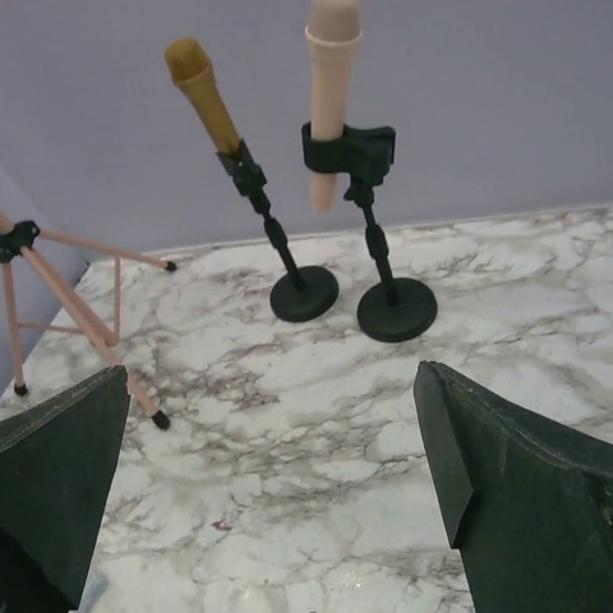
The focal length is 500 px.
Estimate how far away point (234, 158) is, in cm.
62.3
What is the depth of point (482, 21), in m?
0.572
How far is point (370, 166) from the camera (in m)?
0.505
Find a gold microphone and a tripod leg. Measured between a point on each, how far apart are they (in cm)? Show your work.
Gold microphone: pixel (185, 58), depth ≈ 52.9 cm
Tripod leg: pixel (22, 390), depth ≈ 85.7 cm
Offset in the image plane ≈ 53.8 cm
Depth offset = 85.7 - 52.9 = 32.8 cm
Distance = sqrt(offset in the image plane^2 + depth offset^2) = sqrt(53.8^2 + 32.8^2) = 63.0 cm
